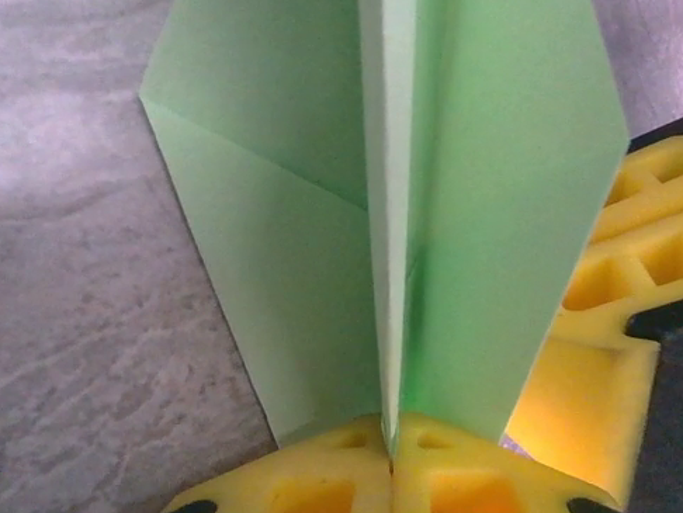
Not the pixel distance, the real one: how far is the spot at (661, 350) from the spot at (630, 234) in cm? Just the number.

2.4

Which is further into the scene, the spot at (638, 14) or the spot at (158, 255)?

spot at (638, 14)

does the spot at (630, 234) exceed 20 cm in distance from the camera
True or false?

false

